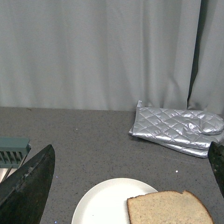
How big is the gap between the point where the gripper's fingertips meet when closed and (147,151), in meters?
0.403

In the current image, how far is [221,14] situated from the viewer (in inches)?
18.46

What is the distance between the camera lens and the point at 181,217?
30.9 cm

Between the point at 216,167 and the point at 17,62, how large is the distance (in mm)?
613

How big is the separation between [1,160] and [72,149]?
0.587ft

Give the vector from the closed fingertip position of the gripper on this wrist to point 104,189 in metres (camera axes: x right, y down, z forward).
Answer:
(-0.025, 0.139, 0.276)

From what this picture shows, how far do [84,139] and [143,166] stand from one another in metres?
0.178

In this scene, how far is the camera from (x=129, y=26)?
50.9 centimetres

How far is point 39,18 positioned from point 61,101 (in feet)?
0.844

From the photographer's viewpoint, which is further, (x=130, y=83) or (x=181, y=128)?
(x=130, y=83)

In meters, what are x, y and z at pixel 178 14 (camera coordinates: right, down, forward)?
(0.172, -0.253, 0.484)

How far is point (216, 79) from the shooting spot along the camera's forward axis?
597mm

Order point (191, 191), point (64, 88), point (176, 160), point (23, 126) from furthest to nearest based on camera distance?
1. point (64, 88)
2. point (23, 126)
3. point (176, 160)
4. point (191, 191)

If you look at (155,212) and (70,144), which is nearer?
(155,212)

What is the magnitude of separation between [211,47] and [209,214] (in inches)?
16.54

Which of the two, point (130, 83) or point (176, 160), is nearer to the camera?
point (176, 160)

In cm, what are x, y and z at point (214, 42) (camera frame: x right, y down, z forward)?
(27.8, -18.9, 50.5)

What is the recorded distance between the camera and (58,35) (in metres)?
0.527

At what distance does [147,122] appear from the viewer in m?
0.536

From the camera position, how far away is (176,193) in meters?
0.342

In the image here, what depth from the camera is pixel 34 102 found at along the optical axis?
64.5cm

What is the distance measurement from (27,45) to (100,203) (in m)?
0.471

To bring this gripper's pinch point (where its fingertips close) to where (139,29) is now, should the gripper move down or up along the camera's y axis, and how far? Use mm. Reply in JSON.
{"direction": "up", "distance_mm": 246}

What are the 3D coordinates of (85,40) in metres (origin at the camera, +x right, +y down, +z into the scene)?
(-0.075, -0.203, 0.531)

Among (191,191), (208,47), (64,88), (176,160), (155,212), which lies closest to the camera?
(155,212)

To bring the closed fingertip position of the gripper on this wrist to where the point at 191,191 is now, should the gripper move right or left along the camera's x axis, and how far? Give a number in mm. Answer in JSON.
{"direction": "right", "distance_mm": 159}

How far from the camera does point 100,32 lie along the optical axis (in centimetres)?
51.8
